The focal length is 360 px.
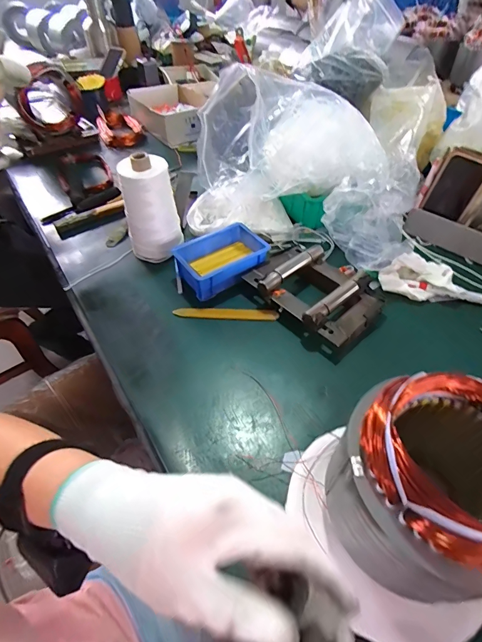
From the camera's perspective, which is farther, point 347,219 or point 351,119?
point 351,119

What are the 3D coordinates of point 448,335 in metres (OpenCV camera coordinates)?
(0.315, 0.021, 0.543)

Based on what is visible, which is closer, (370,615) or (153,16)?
(370,615)

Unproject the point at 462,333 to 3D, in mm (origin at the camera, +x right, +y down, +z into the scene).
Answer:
(338, 20, 544)

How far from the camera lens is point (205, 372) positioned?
20.03 inches

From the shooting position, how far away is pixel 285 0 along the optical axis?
2010mm

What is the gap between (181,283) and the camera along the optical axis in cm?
62.4

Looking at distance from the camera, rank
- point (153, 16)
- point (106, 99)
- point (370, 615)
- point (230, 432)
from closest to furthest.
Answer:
point (370, 615) < point (230, 432) < point (106, 99) < point (153, 16)

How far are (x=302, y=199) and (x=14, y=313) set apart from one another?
32.64 inches

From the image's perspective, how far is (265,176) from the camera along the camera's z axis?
2.091ft

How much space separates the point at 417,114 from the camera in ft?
2.244

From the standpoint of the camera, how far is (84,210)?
74.1cm

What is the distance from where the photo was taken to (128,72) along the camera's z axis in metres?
1.242

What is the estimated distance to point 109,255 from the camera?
68.1cm

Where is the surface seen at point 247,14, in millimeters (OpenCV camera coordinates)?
(32, -1496, 1742)

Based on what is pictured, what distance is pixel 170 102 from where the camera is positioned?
1.107 m

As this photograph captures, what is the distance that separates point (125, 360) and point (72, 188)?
48.6 cm

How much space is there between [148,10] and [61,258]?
4.597 feet

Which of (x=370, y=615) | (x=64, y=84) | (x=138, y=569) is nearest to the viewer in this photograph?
(x=138, y=569)

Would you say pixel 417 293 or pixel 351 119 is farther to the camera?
pixel 351 119

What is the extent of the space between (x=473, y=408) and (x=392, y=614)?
7.65 inches

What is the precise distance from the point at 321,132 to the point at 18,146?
2.584 ft

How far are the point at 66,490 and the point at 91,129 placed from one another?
103.9cm
